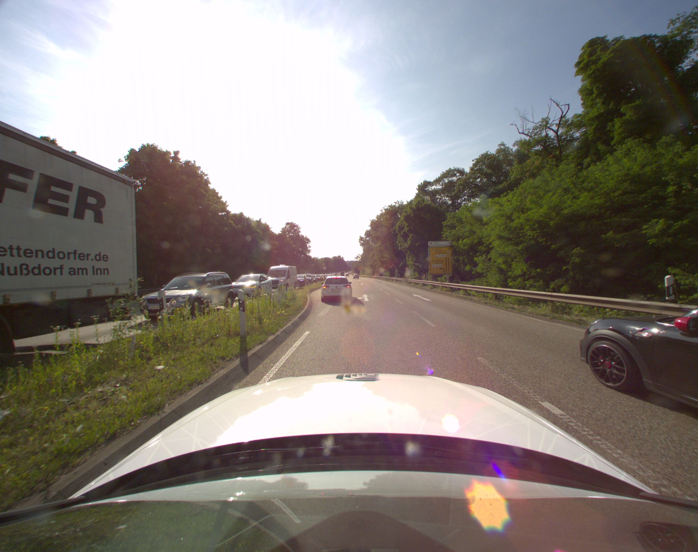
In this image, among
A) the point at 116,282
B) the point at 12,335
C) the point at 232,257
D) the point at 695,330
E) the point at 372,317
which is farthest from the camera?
the point at 232,257

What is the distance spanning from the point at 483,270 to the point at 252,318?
1856 cm

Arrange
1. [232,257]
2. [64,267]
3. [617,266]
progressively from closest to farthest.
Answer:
[64,267] < [617,266] < [232,257]

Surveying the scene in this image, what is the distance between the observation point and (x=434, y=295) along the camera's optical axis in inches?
718

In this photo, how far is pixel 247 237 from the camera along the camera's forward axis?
51715 mm

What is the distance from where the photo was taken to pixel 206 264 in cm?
4099

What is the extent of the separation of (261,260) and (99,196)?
1801 inches

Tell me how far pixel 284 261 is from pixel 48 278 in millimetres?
74800

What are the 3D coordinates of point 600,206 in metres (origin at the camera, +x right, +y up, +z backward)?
(11.94, 3.24, -12.66)

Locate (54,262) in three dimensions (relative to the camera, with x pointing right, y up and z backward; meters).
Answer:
(-5.58, 0.22, -4.87)

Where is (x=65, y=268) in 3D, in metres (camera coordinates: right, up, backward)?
(-5.59, 0.11, -5.06)

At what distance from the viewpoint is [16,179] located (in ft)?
14.4

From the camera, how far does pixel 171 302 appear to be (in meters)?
8.69

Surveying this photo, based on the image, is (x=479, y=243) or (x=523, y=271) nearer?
(x=523, y=271)

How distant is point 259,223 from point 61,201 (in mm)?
59048

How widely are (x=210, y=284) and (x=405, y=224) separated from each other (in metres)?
39.0

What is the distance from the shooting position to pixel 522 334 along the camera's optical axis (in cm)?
644

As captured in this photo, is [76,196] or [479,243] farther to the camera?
[479,243]

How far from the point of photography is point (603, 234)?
10.8m

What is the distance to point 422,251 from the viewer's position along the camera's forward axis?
124 ft

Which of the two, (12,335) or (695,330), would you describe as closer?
(695,330)

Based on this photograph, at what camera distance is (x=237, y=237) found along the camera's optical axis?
42253 mm

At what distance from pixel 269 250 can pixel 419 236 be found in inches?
1421
